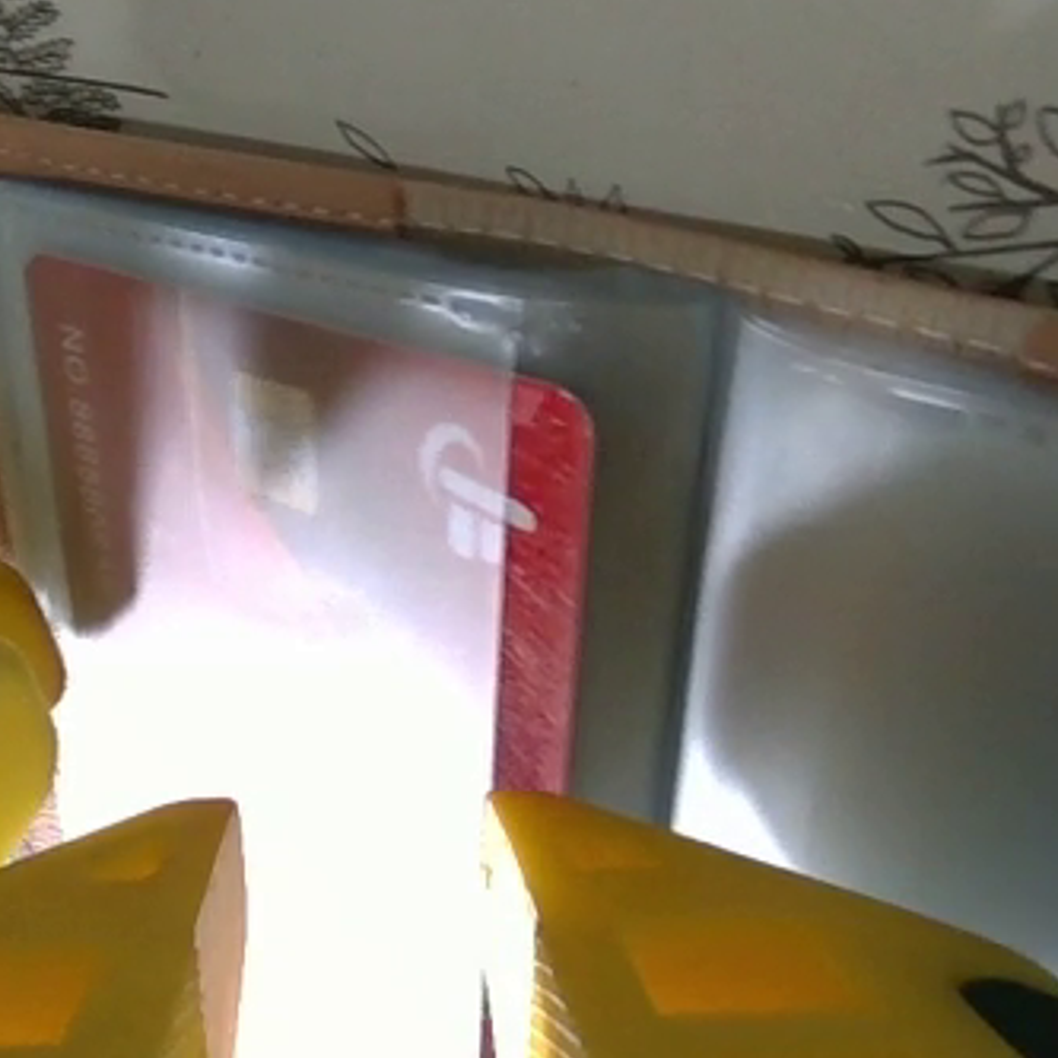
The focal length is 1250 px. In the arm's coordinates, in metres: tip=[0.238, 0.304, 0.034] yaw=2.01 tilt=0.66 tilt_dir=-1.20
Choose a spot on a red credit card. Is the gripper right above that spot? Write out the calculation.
Red credit card: pixel (258, 462)
Spot straight below the gripper: (458, 763)
Offset right in the image ≈ -0.020 m
Offset up in the image ≈ 0.023 m
Image right, in the arm's axes = (cos(yaw), sin(yaw)) = (cos(2.01), sin(2.01)) = (-0.425, 0.905)
Image up, in the arm's axes = (-sin(yaw), cos(yaw)) = (-0.905, -0.425)
Move = offset right × image right + offset up × image up = -0.020 × (-0.425, 0.905) + 0.023 × (-0.905, -0.425) = (-0.012, -0.028) m
Target = tip + move = (0.238, 0.304) + (-0.012, -0.028) = (0.226, 0.276) m
Length of the move = √((-0.012)² + (-0.028)²) = 0.030 m
Lined up (within 0.02 m)? 0.030 ≥ 0.02, so no
